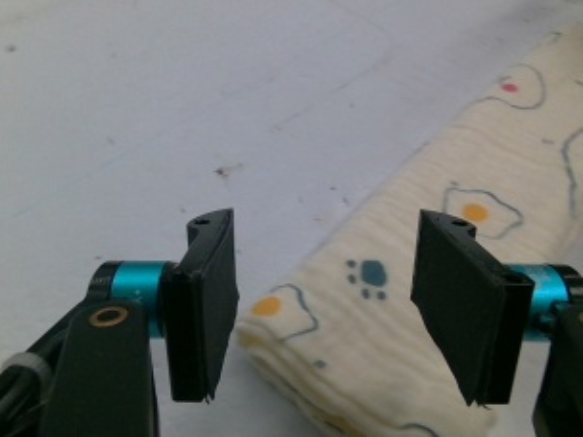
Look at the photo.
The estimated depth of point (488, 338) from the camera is 6.9 cm.
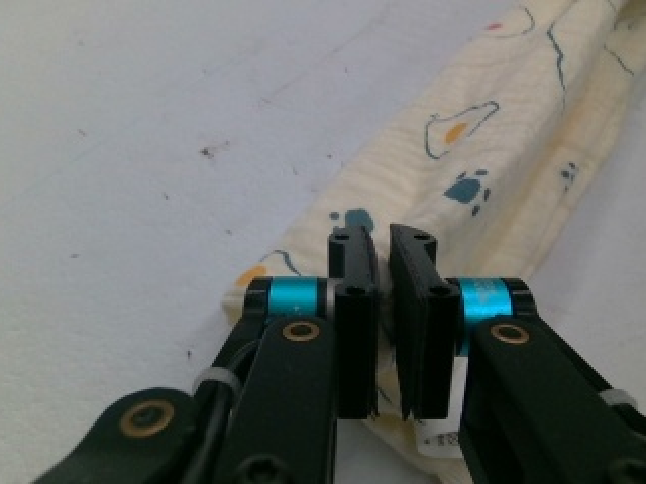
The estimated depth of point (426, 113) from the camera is 18.1 cm.
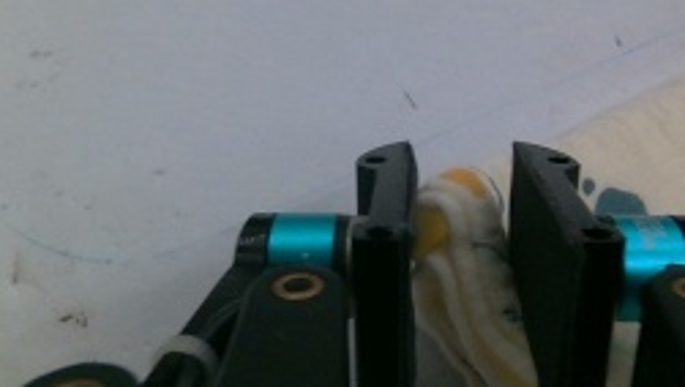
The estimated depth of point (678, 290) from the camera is 6.5 cm.
